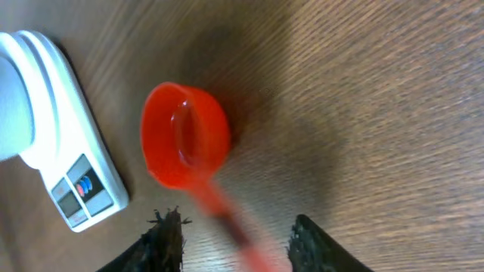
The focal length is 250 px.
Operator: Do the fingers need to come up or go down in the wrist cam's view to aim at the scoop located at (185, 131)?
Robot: up
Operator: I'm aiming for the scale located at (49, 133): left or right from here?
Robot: left
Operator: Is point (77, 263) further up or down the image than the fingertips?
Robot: down
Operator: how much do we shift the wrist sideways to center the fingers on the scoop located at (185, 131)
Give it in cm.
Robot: left 3.3 centimetres
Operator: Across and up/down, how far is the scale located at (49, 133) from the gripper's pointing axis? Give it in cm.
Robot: left 18.7 centimetres / down 2.5 centimetres
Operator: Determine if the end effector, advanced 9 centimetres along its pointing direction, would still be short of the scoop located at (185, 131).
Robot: no
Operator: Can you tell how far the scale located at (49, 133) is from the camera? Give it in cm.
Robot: approx. 23.7 centimetres
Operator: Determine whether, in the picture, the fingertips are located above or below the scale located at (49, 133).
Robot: below
